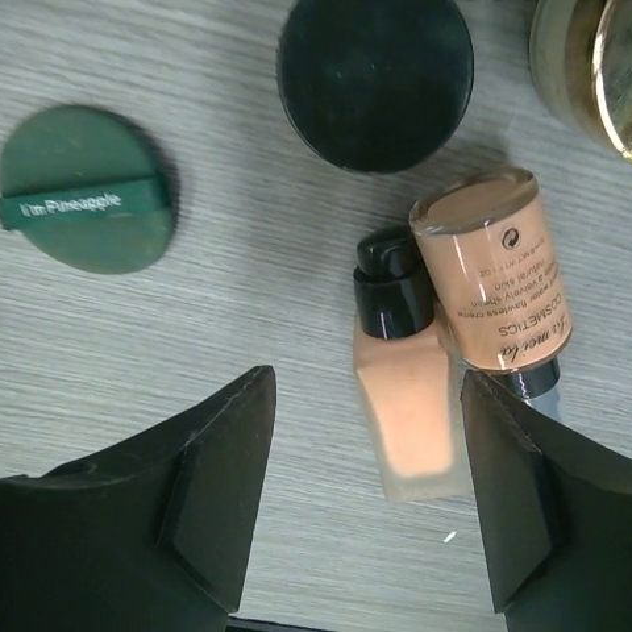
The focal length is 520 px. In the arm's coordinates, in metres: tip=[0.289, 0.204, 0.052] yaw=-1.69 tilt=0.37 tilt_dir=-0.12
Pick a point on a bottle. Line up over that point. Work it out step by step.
Bottle: at (407, 374)
Going straight down, the gripper lands at: (366, 359)
Gap right in the picture ≈ 0.013 m
Gap up in the picture ≈ -0.005 m
Picture right, in the arm's axes = (cos(yaw), sin(yaw)) = (cos(-1.69), sin(-1.69)) = (-0.119, -0.993)
Picture up, in the arm's axes = (-sin(yaw), cos(yaw)) = (0.993, -0.119)
Move = gap right × picture right + gap up × picture up = 0.013 × (-0.119, -0.993) + (-0.005) × (0.993, -0.119) = (-0.007, -0.012) m
Target = tip + move = (0.289, 0.204) + (-0.007, -0.012) = (0.282, 0.192) m
Length of the move = √((-0.007)² + (-0.012)²) = 0.014 m
Already lined up (within 0.02 m)? 0.014 < 0.02, so yes
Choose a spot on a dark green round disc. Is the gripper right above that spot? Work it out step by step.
Dark green round disc: at (86, 190)
Going straight down, the gripper lands at: (366, 359)
Gap right in the picture ≈ -0.081 m
Gap up in the picture ≈ 0.048 m
Picture right, in the arm's axes = (cos(yaw), sin(yaw)) = (cos(-1.69), sin(-1.69)) = (-0.119, -0.993)
Picture up, in the arm's axes = (-sin(yaw), cos(yaw)) = (0.993, -0.119)
Move = gap right × picture right + gap up × picture up = -0.081 × (-0.119, -0.993) + 0.048 × (0.993, -0.119) = (0.057, 0.075) m
Target = tip + move = (0.289, 0.204) + (0.057, 0.075) = (0.346, 0.279) m
Length of the move = √(0.057² + 0.075²) = 0.094 m
Lined up (within 0.02 m)? 0.094 ≥ 0.02, so no
